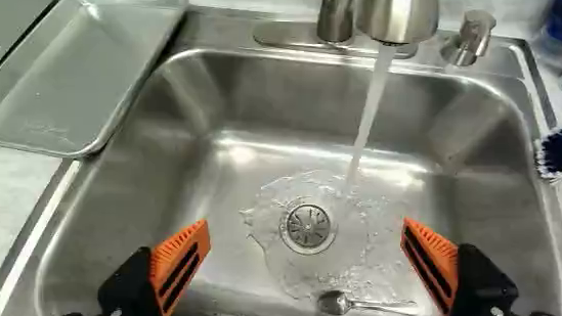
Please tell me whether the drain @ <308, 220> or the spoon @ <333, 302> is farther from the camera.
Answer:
drain
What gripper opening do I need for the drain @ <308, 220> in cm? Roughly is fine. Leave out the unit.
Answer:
9
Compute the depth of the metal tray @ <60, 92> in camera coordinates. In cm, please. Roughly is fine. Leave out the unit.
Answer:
35
